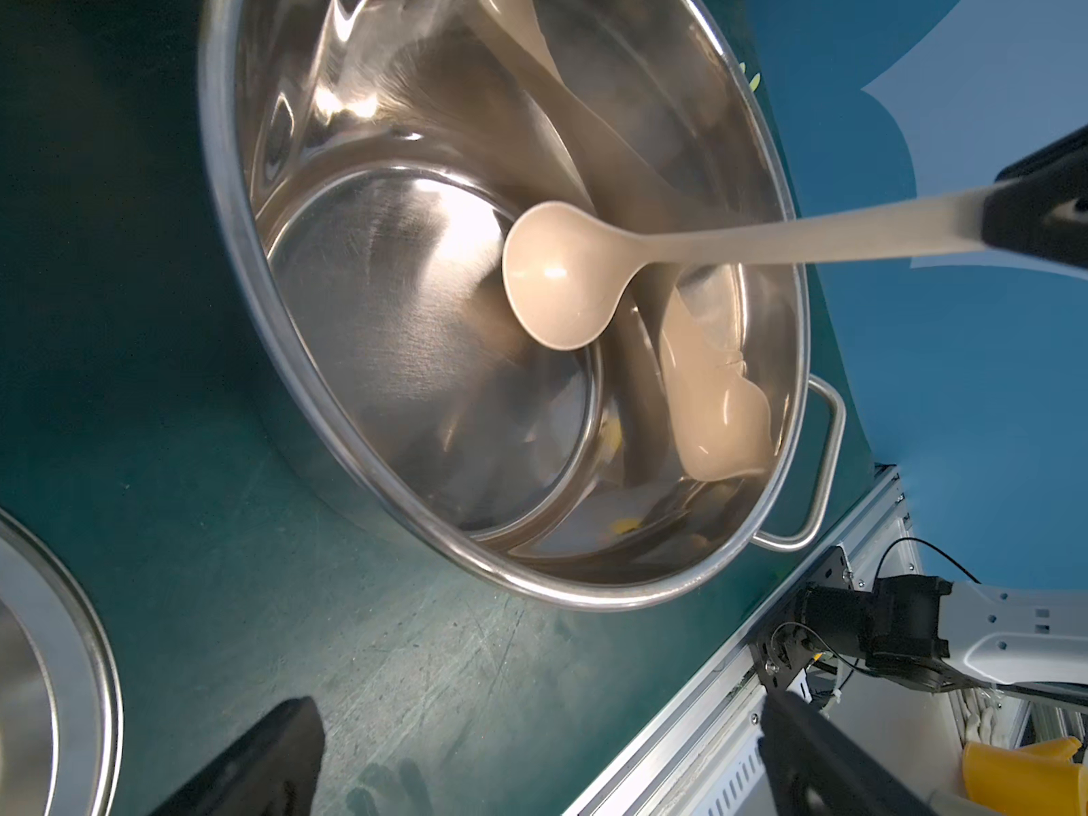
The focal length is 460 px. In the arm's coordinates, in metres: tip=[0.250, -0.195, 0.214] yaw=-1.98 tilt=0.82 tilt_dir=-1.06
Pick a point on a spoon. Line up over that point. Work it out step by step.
Spoon: pixel (574, 259)
Where the gripper would land: (352, 573)
Offset right in the picture ≈ 0.110 m
Offset up in the picture ≈ 0.179 m
Picture right, in the arm's axes = (cos(yaw), sin(yaw)) = (cos(-1.98), sin(-1.98)) = (-0.398, -0.917)
Picture up, in the arm's axes = (-sin(yaw), cos(yaw)) = (0.917, -0.398)
Move = offset right × picture right + offset up × picture up = 0.110 × (-0.398, -0.917) + 0.179 × (0.917, -0.398) = (0.120, -0.172) m
New position = tip + move = (0.250, -0.195) + (0.120, -0.172) = (0.370, -0.367) m
Length of the move = √(0.120² + (-0.172)²) = 0.210 m
Lined up already (within 0.02 m)? 0.210 ≥ 0.02, so no
